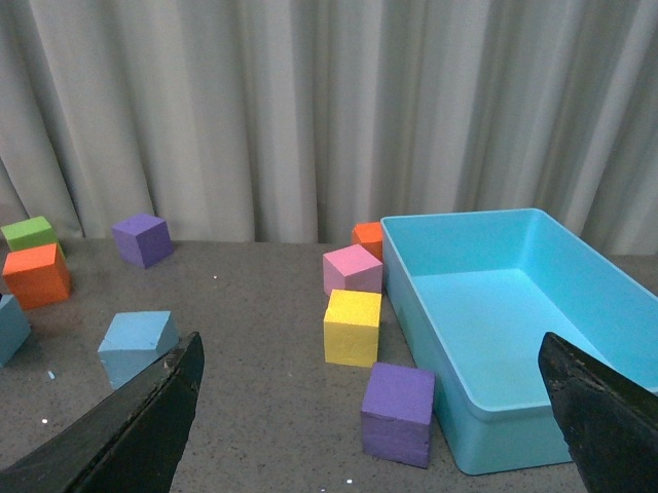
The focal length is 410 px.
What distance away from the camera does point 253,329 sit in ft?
1.726

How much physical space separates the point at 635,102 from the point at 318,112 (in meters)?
0.478

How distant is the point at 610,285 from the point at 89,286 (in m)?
0.698

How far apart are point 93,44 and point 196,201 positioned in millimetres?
266

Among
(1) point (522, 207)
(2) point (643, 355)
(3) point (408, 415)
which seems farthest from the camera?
(1) point (522, 207)

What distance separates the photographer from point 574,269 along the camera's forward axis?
519 mm

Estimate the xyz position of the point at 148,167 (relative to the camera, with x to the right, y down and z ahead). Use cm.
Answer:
(-30.6, -14.2, 68.9)

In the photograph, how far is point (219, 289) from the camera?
60.5 cm

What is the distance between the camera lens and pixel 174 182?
2.292ft

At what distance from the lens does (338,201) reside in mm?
727

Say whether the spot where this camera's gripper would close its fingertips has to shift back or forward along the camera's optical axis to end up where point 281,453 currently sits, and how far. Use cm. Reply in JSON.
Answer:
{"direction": "forward", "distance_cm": 27.5}

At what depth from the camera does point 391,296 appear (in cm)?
56.1

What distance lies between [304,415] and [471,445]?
0.163 metres

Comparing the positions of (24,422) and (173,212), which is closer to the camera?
(24,422)

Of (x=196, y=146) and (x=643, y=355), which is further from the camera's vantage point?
(x=196, y=146)

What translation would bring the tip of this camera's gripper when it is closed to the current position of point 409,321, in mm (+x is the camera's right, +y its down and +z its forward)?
(84, 59, 371)

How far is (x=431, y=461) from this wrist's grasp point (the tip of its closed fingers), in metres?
0.326

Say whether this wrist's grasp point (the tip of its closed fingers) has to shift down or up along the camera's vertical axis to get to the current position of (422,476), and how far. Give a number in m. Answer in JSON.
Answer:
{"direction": "down", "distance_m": 0.174}

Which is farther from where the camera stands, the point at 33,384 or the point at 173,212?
the point at 173,212

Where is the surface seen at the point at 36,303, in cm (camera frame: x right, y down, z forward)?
(-41.0, 7.3, 56.8)

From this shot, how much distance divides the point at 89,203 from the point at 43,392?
37.9cm

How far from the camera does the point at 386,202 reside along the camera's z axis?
0.720 metres

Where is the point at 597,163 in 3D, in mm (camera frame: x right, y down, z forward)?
(421, -138, 637)

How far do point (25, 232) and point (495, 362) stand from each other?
704mm

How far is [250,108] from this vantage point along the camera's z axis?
643 millimetres

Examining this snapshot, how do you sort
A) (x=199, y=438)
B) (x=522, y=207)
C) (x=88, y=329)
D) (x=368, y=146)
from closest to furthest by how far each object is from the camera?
(x=199, y=438) < (x=88, y=329) < (x=368, y=146) < (x=522, y=207)

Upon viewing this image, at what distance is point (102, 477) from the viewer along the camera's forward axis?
6.3 cm
